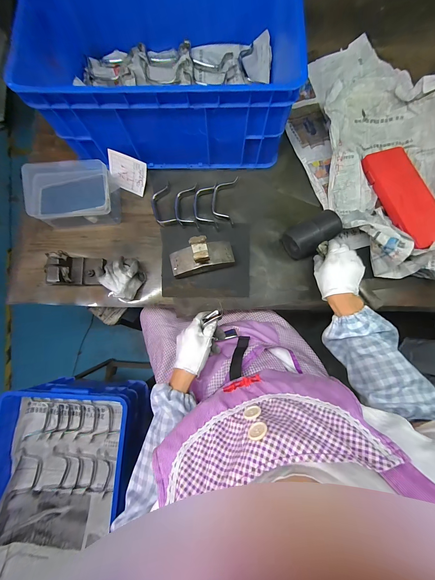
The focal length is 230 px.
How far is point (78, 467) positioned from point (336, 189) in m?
1.02

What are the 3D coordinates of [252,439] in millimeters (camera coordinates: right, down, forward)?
(32, 137, 211)

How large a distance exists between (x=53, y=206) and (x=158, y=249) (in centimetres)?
27.8

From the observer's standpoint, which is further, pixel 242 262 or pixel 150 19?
pixel 150 19

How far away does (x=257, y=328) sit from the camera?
523 millimetres

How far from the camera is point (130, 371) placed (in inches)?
51.79

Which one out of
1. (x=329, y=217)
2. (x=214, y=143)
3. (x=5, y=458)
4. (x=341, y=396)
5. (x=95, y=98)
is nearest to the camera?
(x=341, y=396)

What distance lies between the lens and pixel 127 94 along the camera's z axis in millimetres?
401

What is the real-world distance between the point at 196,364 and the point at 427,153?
2.342 feet

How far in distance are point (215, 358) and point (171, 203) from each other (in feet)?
1.25

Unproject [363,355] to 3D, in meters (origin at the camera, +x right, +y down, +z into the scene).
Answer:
(0.254, 0.114, 0.401)

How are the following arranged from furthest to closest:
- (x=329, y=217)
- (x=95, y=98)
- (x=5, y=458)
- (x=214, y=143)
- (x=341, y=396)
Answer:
(x=5, y=458) > (x=214, y=143) > (x=329, y=217) > (x=95, y=98) > (x=341, y=396)

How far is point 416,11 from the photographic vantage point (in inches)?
26.33

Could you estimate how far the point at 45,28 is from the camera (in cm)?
50.0

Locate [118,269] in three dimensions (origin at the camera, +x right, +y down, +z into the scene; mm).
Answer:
(-213, -45, 495)

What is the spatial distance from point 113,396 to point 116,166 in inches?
23.53

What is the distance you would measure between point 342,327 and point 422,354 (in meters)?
1.09

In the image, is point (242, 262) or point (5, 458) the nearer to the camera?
point (242, 262)

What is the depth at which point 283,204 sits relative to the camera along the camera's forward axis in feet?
1.88

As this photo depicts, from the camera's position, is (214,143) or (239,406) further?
(214,143)

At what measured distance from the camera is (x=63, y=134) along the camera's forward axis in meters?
0.49

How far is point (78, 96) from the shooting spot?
16.01 inches

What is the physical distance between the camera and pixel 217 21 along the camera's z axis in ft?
2.10
